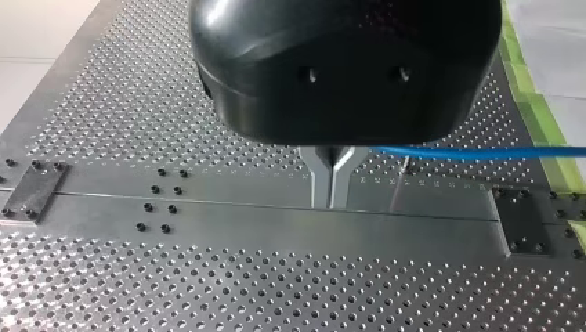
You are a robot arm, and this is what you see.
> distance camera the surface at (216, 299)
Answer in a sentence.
The estimated depth of the surface at (216, 299) from the camera is 46.6 cm.
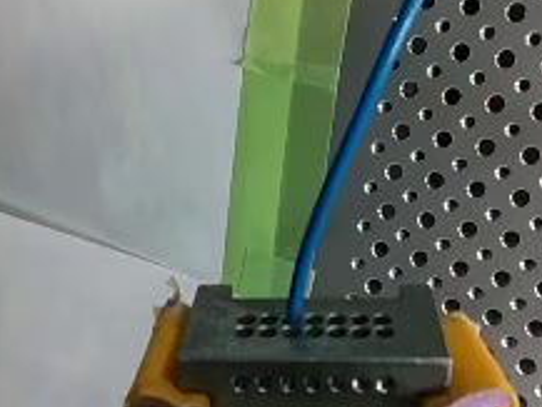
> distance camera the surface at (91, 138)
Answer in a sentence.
The estimated depth of the surface at (91, 138) from the camera is 42.9 cm.
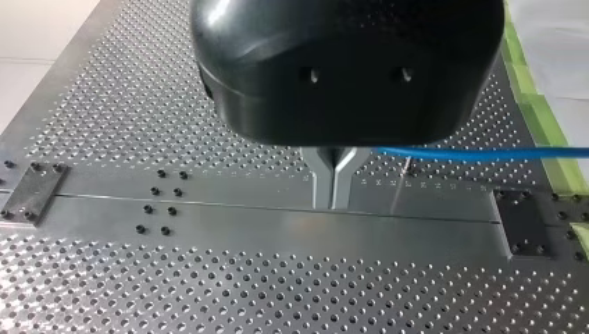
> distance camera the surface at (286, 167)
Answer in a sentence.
The estimated depth of the surface at (286, 167) from the camera is 59.1 cm.
